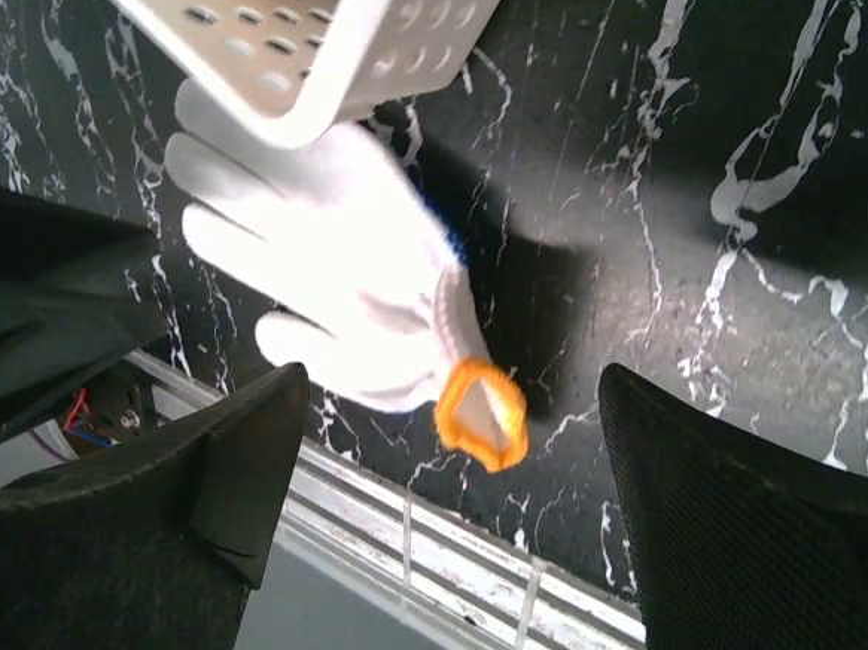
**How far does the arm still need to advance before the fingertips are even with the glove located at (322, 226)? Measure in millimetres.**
Still 107 millimetres.

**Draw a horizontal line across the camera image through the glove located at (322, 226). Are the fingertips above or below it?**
In the camera image, the fingertips are below the glove located at (322, 226).

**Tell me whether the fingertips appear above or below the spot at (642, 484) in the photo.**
The fingertips appear above the spot at (642, 484) in the photo.

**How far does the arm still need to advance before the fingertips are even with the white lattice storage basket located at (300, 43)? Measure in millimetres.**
Still 89 millimetres.

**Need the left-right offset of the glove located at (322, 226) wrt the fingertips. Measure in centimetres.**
Around 6.0 centimetres left.

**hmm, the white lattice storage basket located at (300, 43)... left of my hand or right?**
Left!

